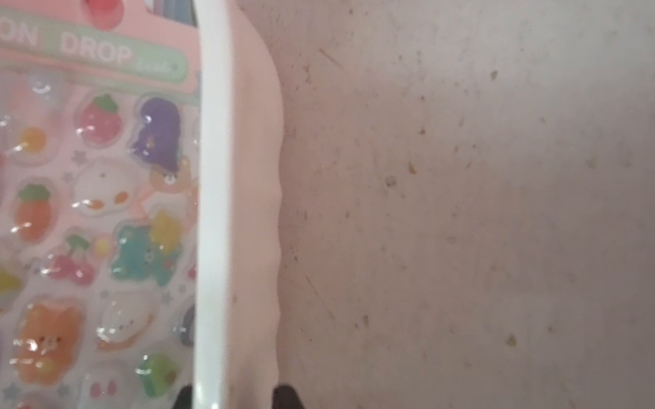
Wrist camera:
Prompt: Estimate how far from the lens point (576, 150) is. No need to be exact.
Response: 116 mm

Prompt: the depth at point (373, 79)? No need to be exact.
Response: 124 mm

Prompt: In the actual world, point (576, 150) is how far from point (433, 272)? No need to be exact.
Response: 43 mm

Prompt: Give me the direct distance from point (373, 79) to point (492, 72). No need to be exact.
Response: 29 mm

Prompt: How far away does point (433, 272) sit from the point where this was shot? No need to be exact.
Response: 125 mm

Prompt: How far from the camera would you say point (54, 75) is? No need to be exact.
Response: 78 mm

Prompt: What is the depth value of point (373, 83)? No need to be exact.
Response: 124 mm

